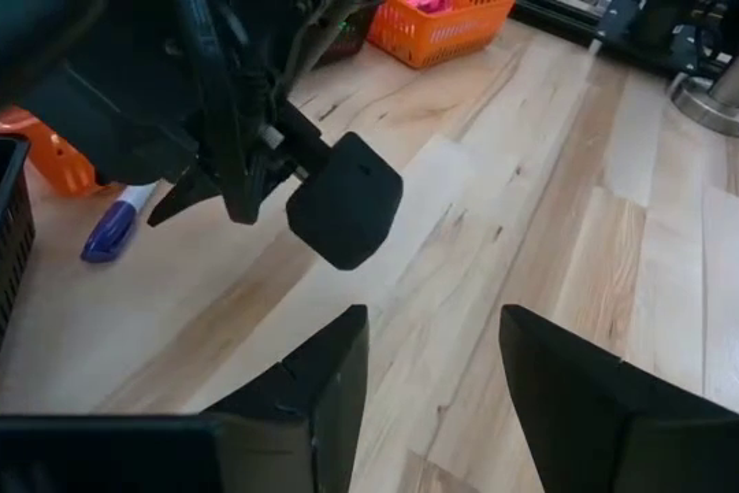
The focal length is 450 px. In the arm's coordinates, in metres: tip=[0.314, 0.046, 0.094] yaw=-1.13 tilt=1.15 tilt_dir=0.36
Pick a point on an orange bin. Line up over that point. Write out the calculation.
Orange bin: pixel (424, 39)
Going straight down, the gripper lands at: (384, 476)
Gap right in the picture: about 0.024 m
Gap up in the picture: about 0.357 m
Picture right, in the arm's axes = (cos(yaw), sin(yaw)) = (cos(-1.13), sin(-1.13)) = (0.427, -0.904)
Picture up, in the arm's axes = (-sin(yaw), cos(yaw)) = (0.904, 0.427)
Move = gap right * picture right + gap up * picture up = 0.024 * (0.427, -0.904) + 0.357 * (0.904, 0.427) = (0.333, 0.131) m
Target = tip + move = (0.314, 0.046) + (0.333, 0.131) = (0.647, 0.177) m
Length of the move = sqrt(0.333^2 + 0.131^2) = 0.358 m
Lined up to begin with (within 0.02 m)? 0.358 >= 0.02, so no
